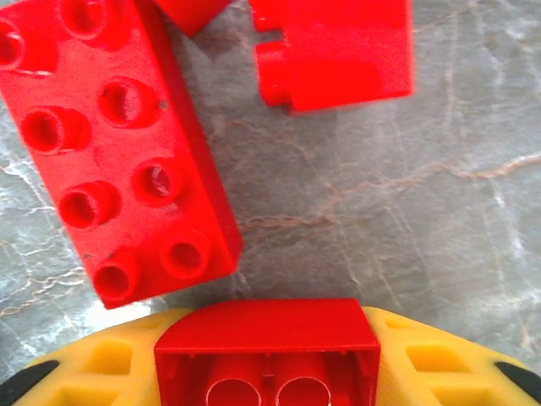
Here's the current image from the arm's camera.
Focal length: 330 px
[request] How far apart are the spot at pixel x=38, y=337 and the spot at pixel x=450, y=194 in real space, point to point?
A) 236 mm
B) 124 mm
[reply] B
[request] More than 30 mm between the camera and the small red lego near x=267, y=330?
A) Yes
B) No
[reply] A
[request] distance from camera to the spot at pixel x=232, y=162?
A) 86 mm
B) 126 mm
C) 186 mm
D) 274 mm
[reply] A
